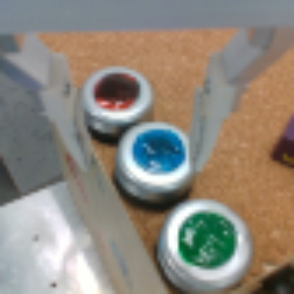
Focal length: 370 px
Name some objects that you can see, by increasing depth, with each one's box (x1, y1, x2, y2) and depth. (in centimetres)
- silver jar with green lid: [158, 200, 252, 294]; 25.5 cm
- silver jar with blue lid: [116, 122, 192, 203]; 28.7 cm
- silver jar with blue lid: [80, 66, 154, 136]; 32.3 cm

